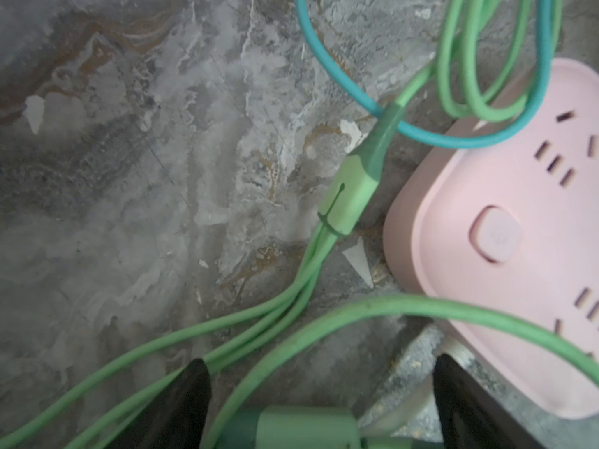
Is the gripper going to be short of the socket @ (596,228) even after moving 3.3 cm in the direction it points?
No
Sideways, where's the socket @ (596,228) compared to the fingertips (cm)? Use signs: + is right.
+9.5
